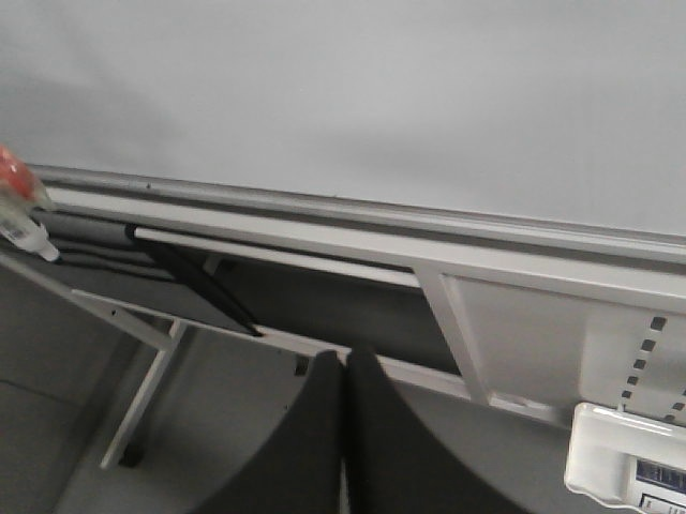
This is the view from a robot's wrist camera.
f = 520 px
> Quick one: depth of the spot at pixel (446, 422)?
About 1.069 m.
> How far back from the lens is the spot at pixel (426, 29)?
About 0.185 m.
> I'd like the distance from the camera to the spot at pixel (390, 136).
About 0.243 m.
> Please tell me the depth of the spot at pixel (118, 226) as seen from the camera.
About 0.515 m.
